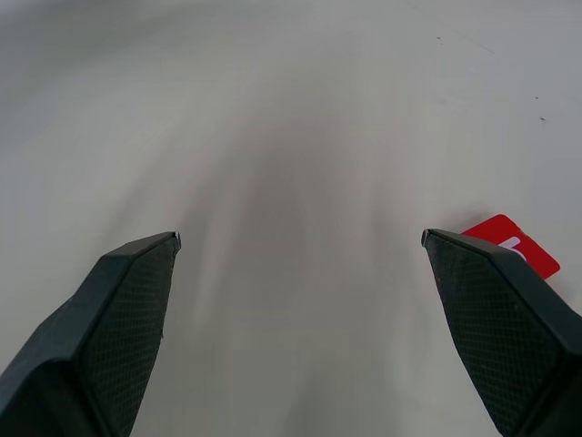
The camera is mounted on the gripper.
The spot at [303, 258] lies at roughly 155 millimeters from the camera.
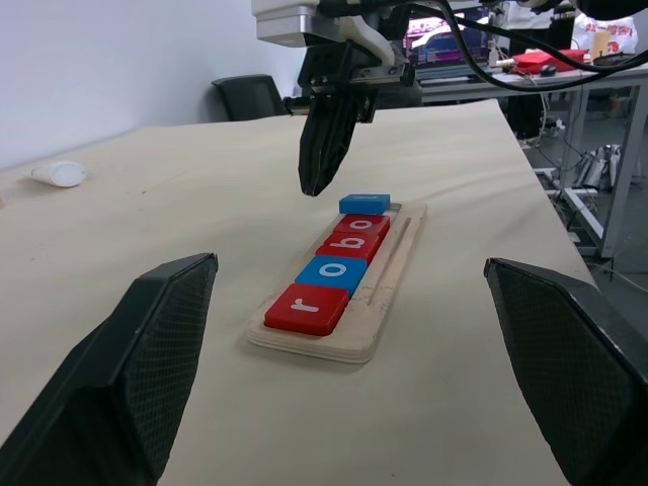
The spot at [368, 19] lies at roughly 238 millimeters from the camera.
